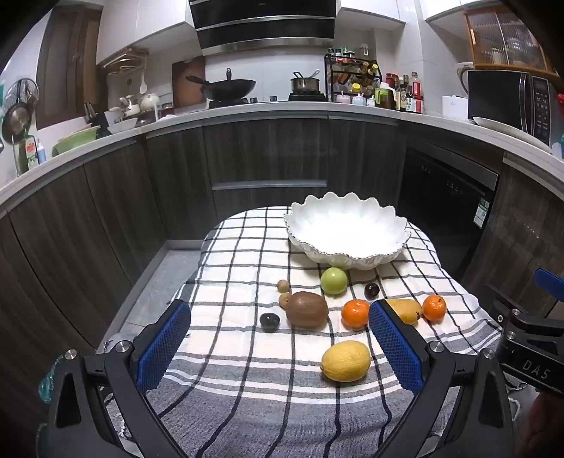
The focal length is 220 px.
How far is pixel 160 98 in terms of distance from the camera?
1203mm

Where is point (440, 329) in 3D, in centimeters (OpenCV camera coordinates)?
(27.2, 15.3, 26.8)

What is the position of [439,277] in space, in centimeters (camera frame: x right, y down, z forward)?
(34.8, 8.1, 37.2)

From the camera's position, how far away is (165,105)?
1.162 meters

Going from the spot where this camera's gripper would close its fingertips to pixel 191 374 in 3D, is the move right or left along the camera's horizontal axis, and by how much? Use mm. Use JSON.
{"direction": "left", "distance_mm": 121}

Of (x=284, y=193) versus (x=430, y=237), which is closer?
(x=430, y=237)

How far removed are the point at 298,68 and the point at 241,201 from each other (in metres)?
1.018

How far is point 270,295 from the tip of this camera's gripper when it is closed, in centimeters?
25.3

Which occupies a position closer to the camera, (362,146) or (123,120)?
(362,146)

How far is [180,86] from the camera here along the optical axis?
116.5cm

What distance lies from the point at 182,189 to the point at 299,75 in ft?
2.819

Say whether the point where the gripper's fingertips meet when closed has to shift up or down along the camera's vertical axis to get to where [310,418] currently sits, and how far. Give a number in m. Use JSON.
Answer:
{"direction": "down", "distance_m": 0.178}

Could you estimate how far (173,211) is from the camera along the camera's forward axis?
1150 millimetres

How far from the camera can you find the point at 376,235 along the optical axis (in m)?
0.500

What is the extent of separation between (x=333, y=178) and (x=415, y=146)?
442mm

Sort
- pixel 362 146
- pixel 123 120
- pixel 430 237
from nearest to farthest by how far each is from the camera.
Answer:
pixel 430 237
pixel 362 146
pixel 123 120

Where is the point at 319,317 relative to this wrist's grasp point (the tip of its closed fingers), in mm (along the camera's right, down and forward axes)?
(58, 77, 163)

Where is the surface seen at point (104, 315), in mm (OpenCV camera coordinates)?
(-761, 329, 667)

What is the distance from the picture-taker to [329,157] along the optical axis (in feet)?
3.162

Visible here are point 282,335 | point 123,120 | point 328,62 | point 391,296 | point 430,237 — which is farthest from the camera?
point 123,120

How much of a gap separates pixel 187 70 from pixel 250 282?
1595mm

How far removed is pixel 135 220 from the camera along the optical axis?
944 millimetres

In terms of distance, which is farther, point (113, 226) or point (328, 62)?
point (328, 62)

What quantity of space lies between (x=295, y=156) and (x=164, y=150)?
680 mm

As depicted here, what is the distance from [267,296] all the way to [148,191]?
41.18 inches

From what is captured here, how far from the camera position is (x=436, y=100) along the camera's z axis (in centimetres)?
73.4

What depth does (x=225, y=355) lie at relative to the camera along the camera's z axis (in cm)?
27.1
